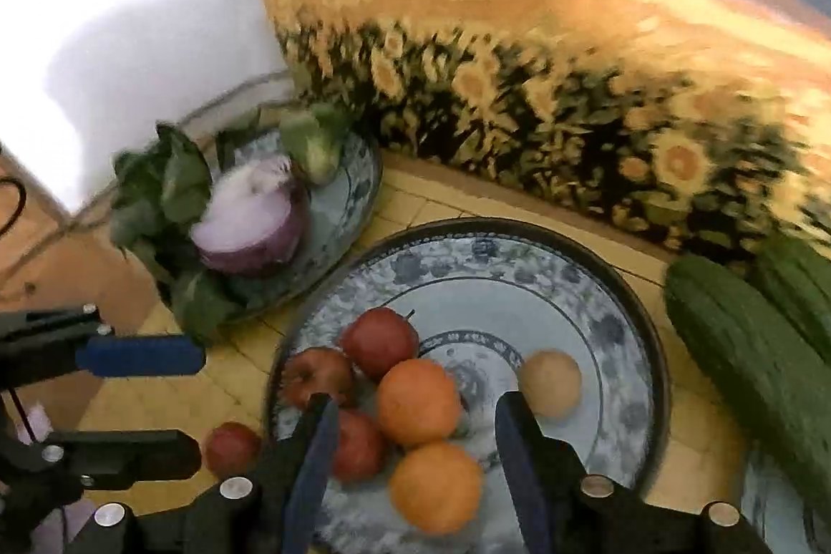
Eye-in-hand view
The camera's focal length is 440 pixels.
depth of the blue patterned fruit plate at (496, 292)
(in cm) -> 21.0 cm.
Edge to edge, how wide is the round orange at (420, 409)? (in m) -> 0.032 m.
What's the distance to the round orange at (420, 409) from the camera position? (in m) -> 0.159 m.
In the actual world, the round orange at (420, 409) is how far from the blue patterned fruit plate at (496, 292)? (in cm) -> 7.6 cm.
